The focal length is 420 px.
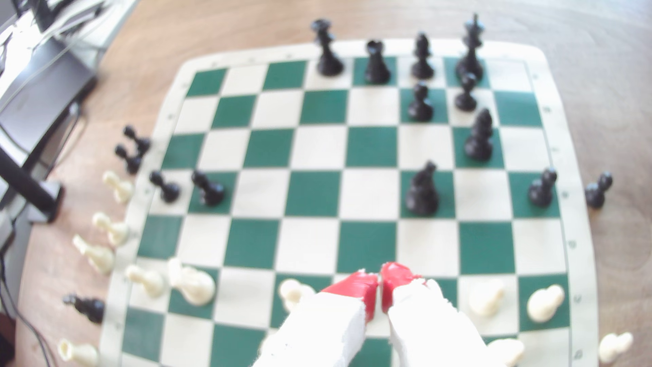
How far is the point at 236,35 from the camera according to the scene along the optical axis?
363 mm

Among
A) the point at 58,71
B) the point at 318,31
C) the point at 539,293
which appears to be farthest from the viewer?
the point at 58,71

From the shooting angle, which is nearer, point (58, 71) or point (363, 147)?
point (363, 147)

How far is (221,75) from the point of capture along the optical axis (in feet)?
1.108

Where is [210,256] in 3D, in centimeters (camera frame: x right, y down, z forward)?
(-8.6, 4.2, 25.9)

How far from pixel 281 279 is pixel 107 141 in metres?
0.217

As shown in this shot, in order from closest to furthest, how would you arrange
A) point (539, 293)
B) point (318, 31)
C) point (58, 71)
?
point (539, 293)
point (318, 31)
point (58, 71)

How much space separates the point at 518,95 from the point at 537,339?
0.184 metres

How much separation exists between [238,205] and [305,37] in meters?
0.168

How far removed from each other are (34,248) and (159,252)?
0.162 m

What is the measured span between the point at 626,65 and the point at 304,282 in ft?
1.177

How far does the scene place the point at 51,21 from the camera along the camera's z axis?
0.516m

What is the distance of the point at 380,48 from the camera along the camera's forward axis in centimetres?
28.6

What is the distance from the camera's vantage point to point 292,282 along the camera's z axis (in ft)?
0.703

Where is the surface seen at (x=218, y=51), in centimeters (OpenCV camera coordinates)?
(-11.5, -13.1, 35.5)

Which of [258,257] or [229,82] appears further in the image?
[229,82]

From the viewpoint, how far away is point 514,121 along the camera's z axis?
281mm

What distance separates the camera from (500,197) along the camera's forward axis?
0.834 ft

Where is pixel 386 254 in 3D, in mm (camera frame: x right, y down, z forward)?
(26, 37, 246)

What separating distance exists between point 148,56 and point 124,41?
0.231ft

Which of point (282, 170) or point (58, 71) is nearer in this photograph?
point (282, 170)

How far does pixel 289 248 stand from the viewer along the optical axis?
0.839 feet

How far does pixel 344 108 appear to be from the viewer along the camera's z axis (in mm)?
303
